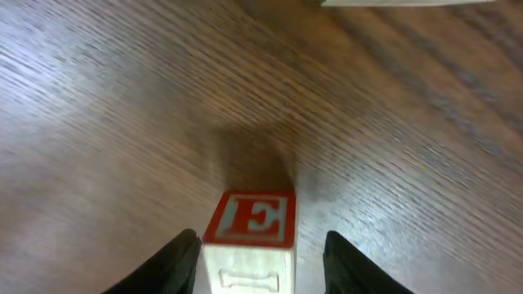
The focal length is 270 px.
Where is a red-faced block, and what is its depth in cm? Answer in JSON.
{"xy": [249, 237], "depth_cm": 8.4}
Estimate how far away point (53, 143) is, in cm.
11.4
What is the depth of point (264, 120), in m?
0.10
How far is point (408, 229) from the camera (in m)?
0.11
